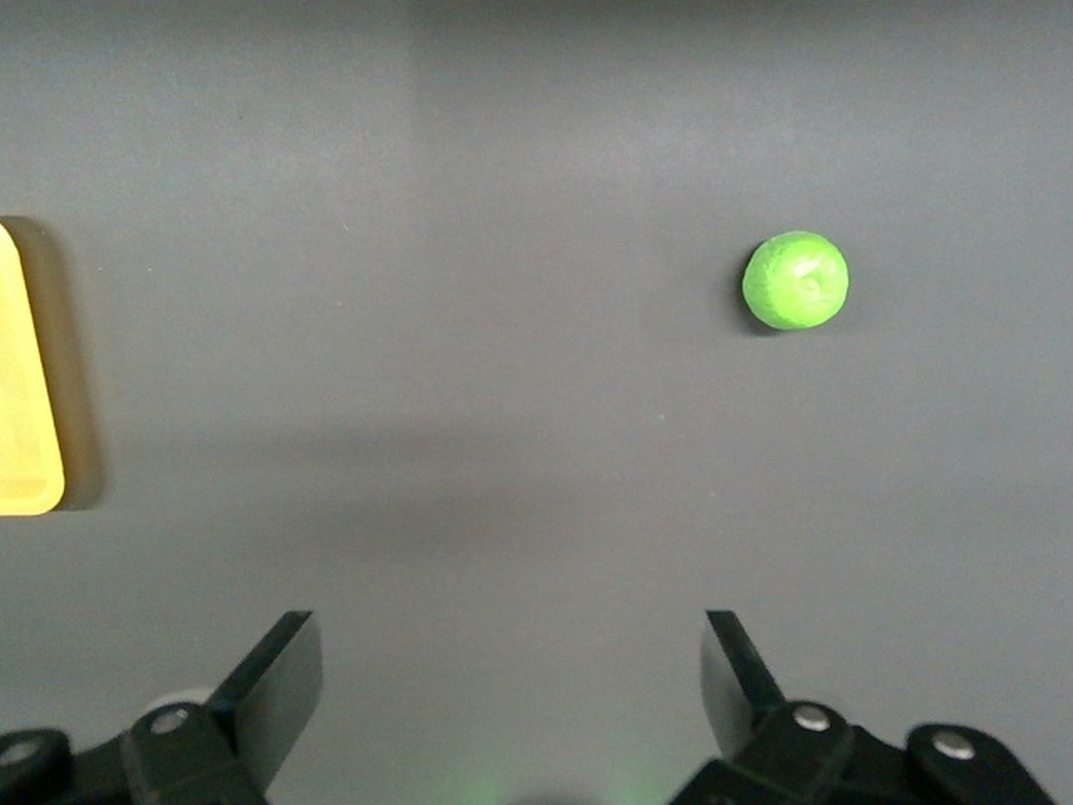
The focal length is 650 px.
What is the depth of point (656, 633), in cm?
61.7
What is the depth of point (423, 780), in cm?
66.7
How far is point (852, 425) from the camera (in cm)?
56.2
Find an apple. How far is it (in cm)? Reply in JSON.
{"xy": [795, 280], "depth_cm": 46.6}
